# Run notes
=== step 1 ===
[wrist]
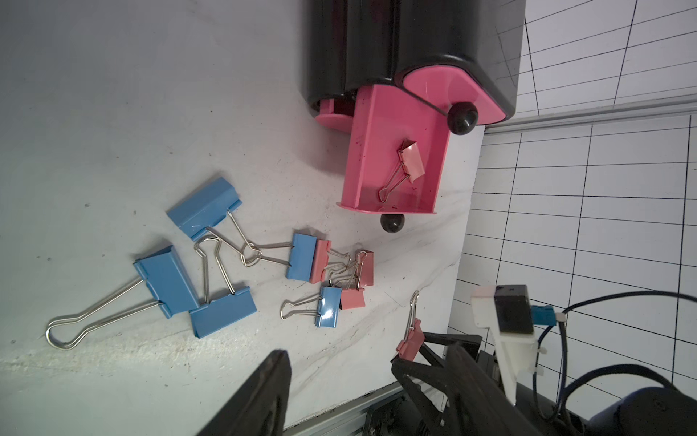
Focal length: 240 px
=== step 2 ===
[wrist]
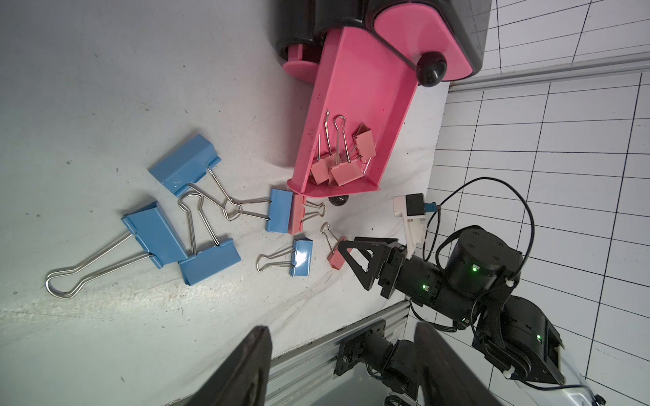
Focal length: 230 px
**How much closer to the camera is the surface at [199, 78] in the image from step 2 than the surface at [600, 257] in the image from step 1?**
39.4 cm

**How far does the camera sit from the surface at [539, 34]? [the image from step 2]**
approx. 57.1 cm

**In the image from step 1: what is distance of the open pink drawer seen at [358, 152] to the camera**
approx. 23.5 cm

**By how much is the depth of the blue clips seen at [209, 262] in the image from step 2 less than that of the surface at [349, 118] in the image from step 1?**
3.6 cm

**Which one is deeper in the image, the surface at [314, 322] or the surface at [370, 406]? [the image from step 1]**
the surface at [370, 406]

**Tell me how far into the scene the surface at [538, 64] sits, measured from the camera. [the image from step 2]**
approx. 65.1 cm

